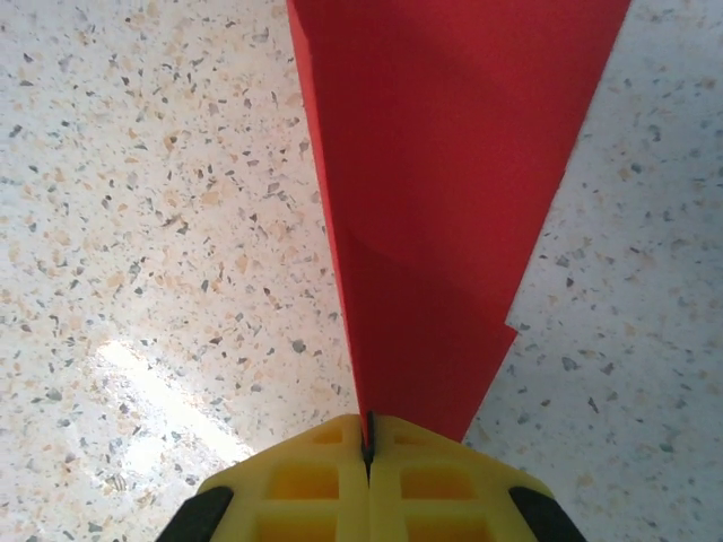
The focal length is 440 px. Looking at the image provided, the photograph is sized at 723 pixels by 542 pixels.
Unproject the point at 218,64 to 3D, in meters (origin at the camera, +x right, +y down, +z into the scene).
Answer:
(-0.041, -0.060, 0.125)

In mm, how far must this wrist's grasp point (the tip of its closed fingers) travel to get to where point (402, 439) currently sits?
17

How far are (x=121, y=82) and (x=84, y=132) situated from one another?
0.71 inches

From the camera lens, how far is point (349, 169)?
12.1 cm

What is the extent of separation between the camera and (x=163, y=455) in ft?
0.393

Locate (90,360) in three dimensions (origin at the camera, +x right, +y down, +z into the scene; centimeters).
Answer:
(-7.6, 2.4, 12.3)

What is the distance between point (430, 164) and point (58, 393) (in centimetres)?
12.1

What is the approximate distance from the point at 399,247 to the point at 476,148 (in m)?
0.034

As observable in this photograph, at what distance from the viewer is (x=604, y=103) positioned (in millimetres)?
118

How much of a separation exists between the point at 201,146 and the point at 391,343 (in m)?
0.076

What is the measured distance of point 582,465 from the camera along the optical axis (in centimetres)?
11.3

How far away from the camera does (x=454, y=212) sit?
0.388 ft

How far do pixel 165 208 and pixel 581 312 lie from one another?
116 millimetres

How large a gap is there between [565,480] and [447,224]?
73 mm

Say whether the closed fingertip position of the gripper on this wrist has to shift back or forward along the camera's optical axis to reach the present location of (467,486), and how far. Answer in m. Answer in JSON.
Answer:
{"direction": "back", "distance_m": 0.026}

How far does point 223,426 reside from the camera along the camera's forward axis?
0.119 metres

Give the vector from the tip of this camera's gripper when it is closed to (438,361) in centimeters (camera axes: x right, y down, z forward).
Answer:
(1.8, -1.2, 2.3)

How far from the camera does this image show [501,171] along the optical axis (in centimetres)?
11.8

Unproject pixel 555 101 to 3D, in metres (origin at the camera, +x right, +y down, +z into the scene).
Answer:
(0.052, -0.047, 0.118)

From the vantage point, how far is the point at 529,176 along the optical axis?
4.63 inches

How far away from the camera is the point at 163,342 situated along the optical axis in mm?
122

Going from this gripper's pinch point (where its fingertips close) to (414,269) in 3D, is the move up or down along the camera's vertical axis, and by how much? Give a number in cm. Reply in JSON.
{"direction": "up", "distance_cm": 3.6}
